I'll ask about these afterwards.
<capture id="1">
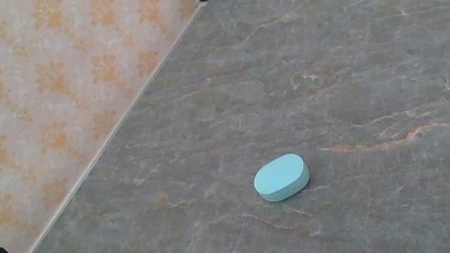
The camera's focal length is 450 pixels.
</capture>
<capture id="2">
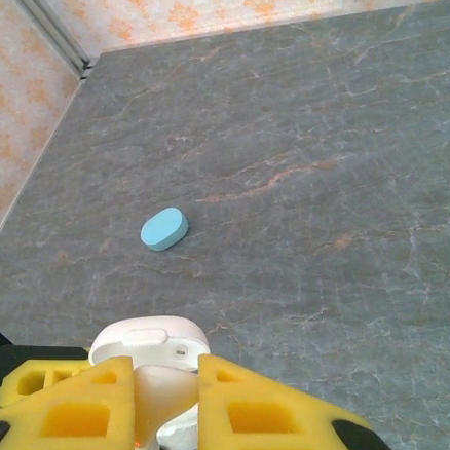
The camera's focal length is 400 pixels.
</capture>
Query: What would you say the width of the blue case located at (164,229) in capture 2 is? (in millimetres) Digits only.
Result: 60
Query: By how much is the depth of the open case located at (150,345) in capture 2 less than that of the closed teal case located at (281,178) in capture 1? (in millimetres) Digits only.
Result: 334
